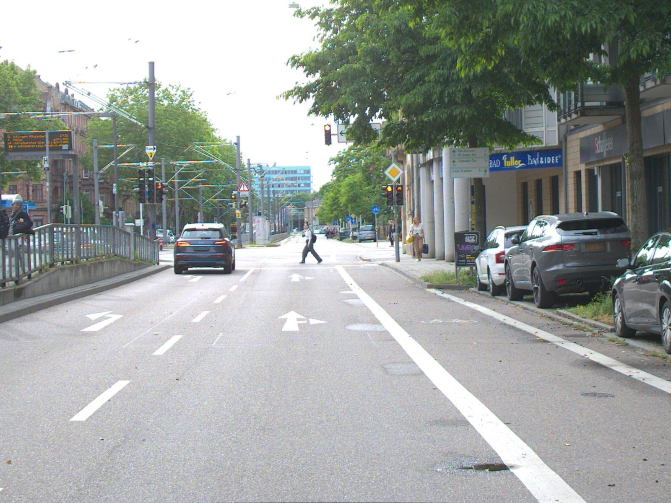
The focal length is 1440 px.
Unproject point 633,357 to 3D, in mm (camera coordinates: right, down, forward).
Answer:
(3416, 1211, 16531)

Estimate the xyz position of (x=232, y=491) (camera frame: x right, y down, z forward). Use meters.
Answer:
(-0.58, 1.34, 8.07)

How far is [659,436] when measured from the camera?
1026cm

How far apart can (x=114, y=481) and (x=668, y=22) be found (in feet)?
46.9

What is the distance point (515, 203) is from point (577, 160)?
11.5 meters

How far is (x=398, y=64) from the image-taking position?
116 ft

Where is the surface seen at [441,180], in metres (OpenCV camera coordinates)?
(4.39, -2.93, 59.34)

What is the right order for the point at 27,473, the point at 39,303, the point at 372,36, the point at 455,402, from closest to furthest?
the point at 27,473
the point at 455,402
the point at 39,303
the point at 372,36

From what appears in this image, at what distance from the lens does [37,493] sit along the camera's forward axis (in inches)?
318

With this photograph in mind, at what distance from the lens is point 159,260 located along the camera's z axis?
48.9 meters

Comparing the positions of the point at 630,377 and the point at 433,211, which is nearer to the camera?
the point at 630,377

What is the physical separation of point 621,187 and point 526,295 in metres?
15.9

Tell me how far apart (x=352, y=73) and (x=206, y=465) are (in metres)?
26.8

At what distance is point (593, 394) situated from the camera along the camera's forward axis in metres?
12.9

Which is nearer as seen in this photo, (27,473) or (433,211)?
(27,473)

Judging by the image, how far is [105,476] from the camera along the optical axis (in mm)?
8479

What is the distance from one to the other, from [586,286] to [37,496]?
18.1 m

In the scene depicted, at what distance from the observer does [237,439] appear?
33.7ft

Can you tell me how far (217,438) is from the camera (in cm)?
1028

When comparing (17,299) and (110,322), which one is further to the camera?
(17,299)

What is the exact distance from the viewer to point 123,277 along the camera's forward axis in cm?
3719

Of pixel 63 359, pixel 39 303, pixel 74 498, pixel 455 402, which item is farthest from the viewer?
pixel 39 303

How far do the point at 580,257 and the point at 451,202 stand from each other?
30.8 m
